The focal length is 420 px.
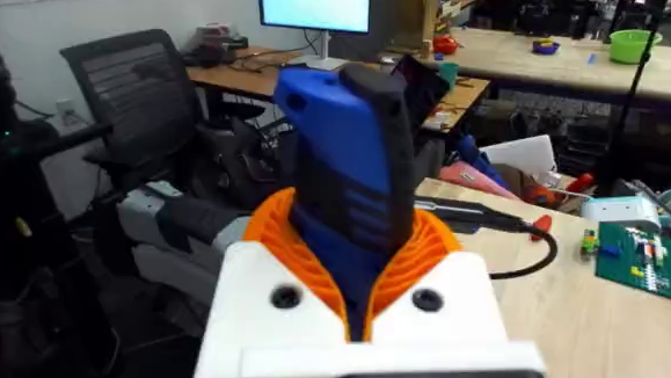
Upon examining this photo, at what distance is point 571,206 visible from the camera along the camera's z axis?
91.1cm

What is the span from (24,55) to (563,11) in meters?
4.301

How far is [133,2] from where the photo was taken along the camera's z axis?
2.059m

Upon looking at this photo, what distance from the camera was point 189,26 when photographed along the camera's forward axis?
2328mm

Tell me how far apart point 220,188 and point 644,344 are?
1307 mm

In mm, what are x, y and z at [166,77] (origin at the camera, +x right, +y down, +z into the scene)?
(-704, -467, 1774)

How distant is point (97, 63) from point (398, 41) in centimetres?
143.5

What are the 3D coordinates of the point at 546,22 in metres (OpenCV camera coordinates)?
(1.189, -0.939, 2.354)

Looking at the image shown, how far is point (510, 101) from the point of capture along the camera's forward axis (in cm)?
273.2

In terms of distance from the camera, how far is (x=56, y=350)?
1.588 meters

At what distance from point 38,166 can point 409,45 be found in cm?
177.1

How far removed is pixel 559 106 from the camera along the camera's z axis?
2759 millimetres

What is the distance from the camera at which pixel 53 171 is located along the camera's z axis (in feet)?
6.690

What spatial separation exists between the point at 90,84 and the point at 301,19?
0.903m

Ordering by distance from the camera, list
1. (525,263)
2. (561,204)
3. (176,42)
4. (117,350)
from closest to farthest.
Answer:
(525,263) < (561,204) < (117,350) < (176,42)

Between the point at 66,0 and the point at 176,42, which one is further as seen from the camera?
the point at 176,42

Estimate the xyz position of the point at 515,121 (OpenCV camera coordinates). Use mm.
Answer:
(1086, -410, 2537)

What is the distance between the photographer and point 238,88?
1720mm

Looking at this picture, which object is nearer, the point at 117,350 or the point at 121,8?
the point at 117,350

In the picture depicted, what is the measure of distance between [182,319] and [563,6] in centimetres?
429.8

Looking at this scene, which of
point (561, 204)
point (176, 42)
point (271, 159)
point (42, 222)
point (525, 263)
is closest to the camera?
point (525, 263)

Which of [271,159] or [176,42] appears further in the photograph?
[176,42]

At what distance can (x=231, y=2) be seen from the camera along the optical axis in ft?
8.229
